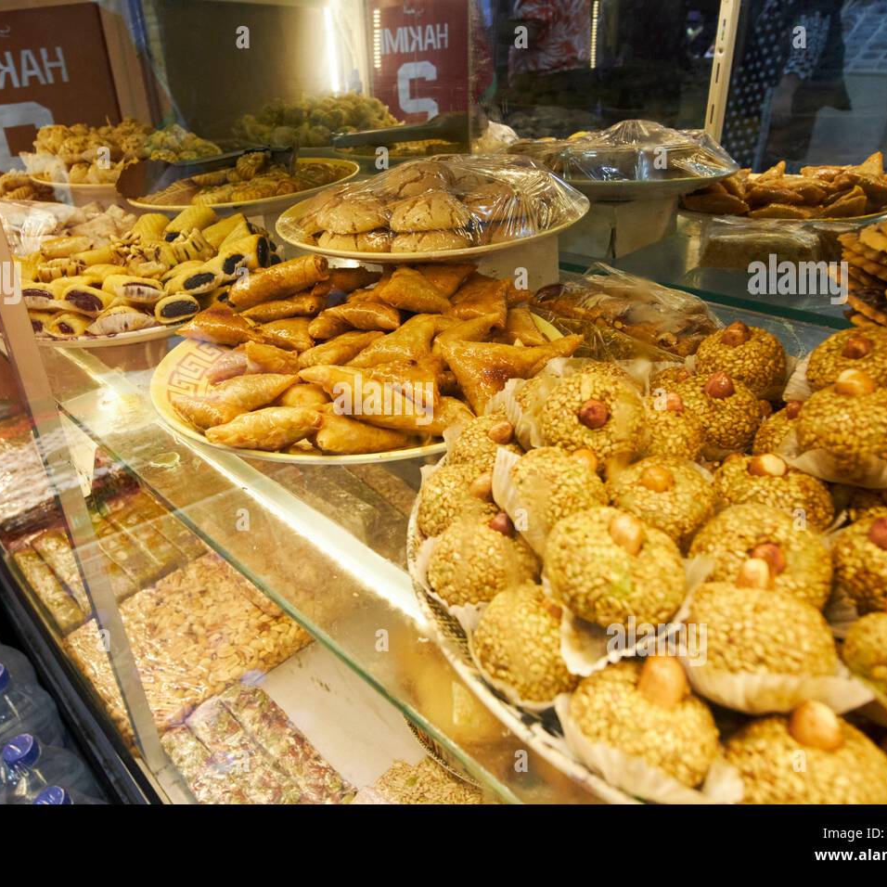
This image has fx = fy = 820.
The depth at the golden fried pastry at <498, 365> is 44.2 centimeters.
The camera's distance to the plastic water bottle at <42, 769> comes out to 70.0 centimeters.
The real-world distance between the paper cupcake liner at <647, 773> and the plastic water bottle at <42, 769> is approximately 60.8 centimeters.
